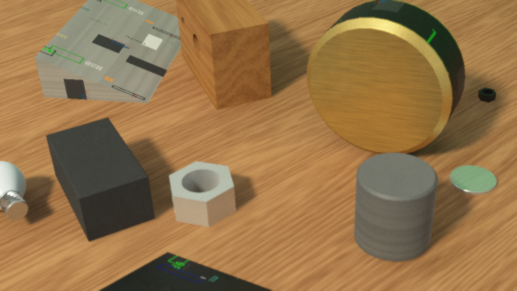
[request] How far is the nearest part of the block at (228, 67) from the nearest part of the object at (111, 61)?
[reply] about 0.006 metres
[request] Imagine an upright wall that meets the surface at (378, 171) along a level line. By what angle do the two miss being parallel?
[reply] about 90 degrees
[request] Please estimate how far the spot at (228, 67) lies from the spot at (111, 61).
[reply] about 0.097 metres
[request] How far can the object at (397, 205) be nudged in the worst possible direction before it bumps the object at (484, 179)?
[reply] about 0.036 metres
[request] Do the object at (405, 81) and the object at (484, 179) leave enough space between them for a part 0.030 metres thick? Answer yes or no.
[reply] no
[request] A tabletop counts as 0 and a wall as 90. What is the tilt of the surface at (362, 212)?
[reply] about 90 degrees
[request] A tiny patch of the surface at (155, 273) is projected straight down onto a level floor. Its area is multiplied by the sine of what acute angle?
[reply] about 70 degrees
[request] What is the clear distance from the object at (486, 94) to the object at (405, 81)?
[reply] about 0.056 metres
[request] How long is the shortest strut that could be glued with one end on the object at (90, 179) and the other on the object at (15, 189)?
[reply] about 0.018 metres
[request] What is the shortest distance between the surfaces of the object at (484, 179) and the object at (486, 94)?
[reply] about 0.076 metres
